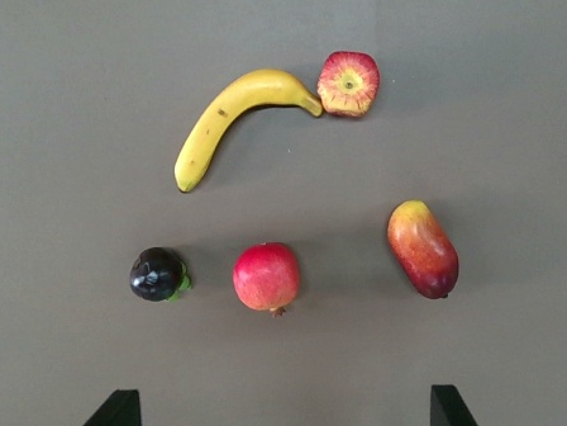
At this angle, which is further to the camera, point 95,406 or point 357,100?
point 95,406

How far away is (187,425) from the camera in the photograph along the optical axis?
0.672 meters

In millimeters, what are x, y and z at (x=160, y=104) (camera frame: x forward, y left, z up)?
(578, 142, 125)

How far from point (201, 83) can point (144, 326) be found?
31.4cm

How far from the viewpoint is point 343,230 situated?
0.594 m

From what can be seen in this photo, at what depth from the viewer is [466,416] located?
12.8cm

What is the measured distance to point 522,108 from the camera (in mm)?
544

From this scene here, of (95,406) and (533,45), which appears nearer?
(533,45)

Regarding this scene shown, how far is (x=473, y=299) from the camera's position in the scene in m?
0.600

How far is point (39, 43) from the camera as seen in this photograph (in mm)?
573

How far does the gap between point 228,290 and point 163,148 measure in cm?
19.0

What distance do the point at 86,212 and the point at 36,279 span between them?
11.4 cm

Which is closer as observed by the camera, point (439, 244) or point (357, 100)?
point (357, 100)

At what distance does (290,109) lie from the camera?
56.8 cm

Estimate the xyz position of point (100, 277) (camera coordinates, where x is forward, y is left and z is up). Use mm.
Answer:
(632, 228, -80)

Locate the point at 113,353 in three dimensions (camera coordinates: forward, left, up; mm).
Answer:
(656, 221, -182)

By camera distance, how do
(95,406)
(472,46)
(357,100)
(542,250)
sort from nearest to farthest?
(357,100), (472,46), (542,250), (95,406)

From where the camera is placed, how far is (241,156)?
0.584m

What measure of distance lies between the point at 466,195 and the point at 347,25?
241 mm

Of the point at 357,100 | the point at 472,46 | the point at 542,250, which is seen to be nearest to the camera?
the point at 357,100

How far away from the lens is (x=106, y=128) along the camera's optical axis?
1.934 ft

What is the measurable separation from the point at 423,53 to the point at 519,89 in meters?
0.118

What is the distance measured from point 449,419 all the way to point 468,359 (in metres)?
0.549
